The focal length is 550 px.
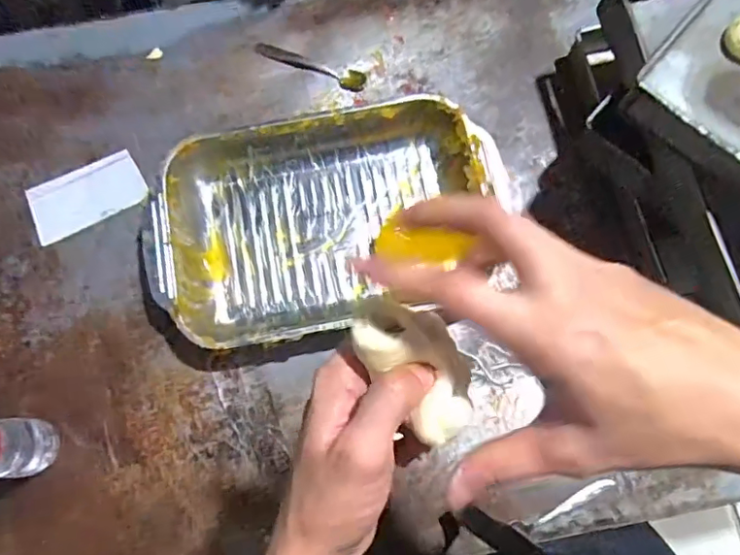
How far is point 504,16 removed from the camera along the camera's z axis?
819mm

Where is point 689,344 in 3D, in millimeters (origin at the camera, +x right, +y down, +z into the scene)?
(131, 28, 224)

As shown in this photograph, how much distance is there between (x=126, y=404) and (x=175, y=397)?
6.3 cm

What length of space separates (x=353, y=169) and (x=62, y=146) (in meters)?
0.443

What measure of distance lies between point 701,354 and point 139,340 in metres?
0.651

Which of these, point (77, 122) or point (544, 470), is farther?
point (77, 122)

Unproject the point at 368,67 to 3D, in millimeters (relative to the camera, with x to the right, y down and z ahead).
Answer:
(-2, -307, 802)

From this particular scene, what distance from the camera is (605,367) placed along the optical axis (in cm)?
22.6

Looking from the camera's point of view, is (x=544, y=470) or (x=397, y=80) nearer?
(x=544, y=470)

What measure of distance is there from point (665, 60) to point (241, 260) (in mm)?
550

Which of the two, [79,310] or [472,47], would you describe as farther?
[472,47]

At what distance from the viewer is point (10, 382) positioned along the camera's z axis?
2.329 ft

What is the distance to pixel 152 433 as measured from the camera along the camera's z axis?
2.239 ft

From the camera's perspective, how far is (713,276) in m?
0.604

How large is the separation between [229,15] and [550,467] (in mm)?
823

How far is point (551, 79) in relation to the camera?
78.7cm

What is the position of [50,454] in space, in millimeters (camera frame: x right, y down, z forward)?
(-391, 216, 669)

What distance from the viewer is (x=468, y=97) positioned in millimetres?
782

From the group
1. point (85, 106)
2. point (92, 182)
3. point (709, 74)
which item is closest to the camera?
point (709, 74)

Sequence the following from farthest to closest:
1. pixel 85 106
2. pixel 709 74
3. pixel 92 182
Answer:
pixel 85 106
pixel 92 182
pixel 709 74

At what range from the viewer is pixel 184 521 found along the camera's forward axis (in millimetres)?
663

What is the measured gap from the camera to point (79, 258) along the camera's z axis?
28.89 inches

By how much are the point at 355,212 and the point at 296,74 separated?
9.07 inches
